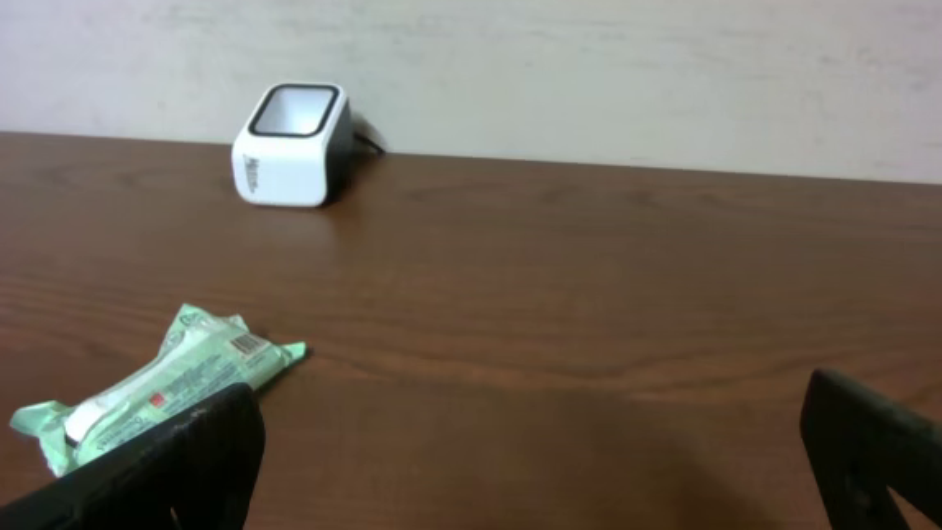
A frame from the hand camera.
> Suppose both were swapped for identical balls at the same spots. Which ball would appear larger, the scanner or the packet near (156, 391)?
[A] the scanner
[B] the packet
B
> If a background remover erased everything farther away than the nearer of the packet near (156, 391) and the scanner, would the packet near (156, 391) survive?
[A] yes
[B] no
A
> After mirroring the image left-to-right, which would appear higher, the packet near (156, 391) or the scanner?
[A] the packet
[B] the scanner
B
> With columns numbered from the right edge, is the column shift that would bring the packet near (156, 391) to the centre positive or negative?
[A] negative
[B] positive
A
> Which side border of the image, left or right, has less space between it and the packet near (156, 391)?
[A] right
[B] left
B
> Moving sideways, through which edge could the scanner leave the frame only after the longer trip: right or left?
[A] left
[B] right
B
